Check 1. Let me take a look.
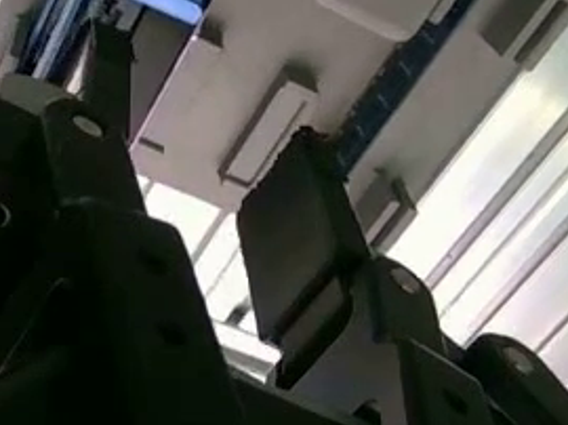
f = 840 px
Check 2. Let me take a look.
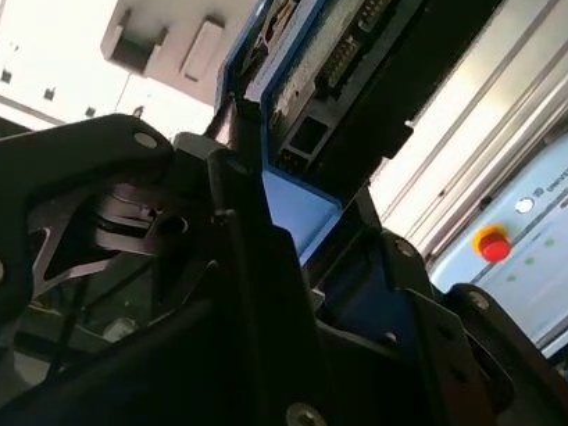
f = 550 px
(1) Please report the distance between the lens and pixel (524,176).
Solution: Approx. 536 mm
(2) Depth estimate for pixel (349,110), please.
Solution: Approx. 122 mm
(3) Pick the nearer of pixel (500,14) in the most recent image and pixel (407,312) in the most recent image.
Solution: Pixel (407,312) in the most recent image
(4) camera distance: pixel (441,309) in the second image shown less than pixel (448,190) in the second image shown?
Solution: Yes
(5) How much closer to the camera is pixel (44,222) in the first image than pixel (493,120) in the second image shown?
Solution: 445 mm
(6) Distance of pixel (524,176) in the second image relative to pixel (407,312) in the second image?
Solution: Approx. 484 mm
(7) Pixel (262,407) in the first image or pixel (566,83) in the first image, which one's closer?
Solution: Pixel (262,407) in the first image
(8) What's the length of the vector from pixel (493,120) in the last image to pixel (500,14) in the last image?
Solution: Approx. 105 mm
